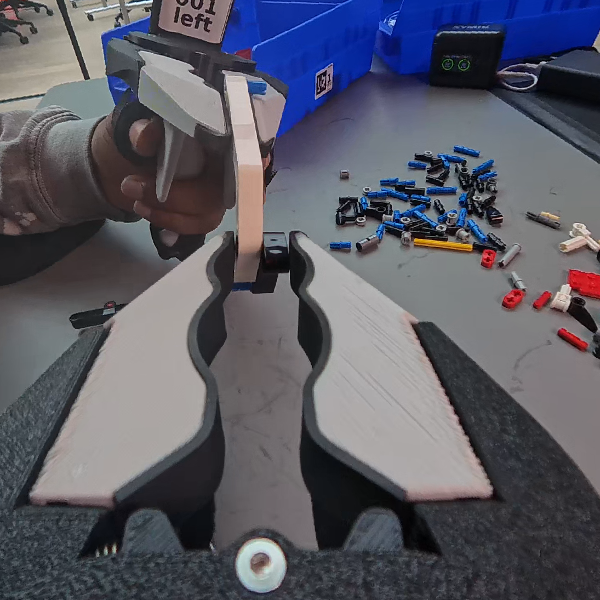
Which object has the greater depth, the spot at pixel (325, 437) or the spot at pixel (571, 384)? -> spot at pixel (571, 384)
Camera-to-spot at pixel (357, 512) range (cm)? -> 7.4
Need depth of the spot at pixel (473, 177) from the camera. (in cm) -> 38.6
